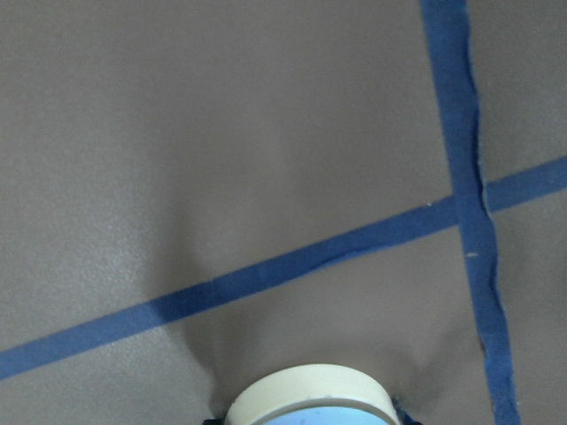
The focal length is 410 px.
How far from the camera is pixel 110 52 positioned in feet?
0.328

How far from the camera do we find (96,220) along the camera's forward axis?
0.120 metres

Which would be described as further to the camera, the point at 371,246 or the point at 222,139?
the point at 371,246

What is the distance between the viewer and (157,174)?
0.371ft

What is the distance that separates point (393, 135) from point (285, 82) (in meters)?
0.033

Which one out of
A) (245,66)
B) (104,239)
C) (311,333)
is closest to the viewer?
(245,66)

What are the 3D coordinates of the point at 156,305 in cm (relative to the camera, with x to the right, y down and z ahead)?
(-4.2, 2.9, 13.5)

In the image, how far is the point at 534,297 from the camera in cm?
14.1

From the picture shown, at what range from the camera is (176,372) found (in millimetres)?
149

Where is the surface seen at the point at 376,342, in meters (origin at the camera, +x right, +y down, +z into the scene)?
(0.033, 0.046, 0.148)

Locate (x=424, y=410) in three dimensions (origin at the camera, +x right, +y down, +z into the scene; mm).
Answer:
(56, 79, 165)

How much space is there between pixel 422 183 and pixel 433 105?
22 millimetres

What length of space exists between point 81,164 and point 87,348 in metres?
0.068

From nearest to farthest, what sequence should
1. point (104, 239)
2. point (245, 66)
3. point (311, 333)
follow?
point (245, 66), point (104, 239), point (311, 333)

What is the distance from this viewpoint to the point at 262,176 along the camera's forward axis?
0.116 meters

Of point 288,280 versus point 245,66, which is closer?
point 245,66

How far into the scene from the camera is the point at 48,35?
97 millimetres

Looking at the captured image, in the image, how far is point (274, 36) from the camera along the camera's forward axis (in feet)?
0.331

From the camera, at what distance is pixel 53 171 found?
0.367 ft

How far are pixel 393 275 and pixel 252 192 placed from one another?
0.183 ft

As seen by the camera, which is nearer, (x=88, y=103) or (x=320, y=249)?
(x=88, y=103)

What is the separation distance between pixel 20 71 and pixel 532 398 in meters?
0.206

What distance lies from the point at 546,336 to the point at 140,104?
0.157 m
